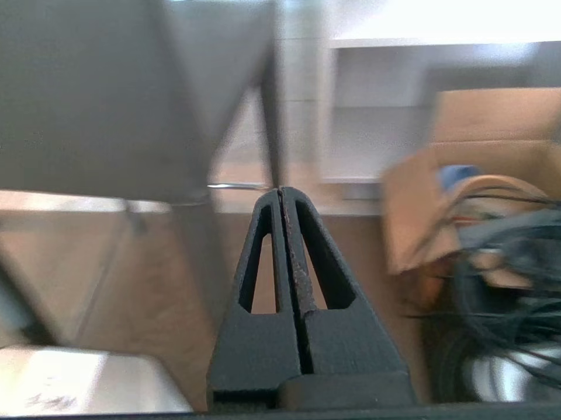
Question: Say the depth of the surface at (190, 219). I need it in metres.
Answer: About 0.324 metres.

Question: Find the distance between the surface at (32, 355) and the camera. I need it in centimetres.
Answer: Depth: 53.5 centimetres.

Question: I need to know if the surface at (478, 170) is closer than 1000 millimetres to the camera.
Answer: yes

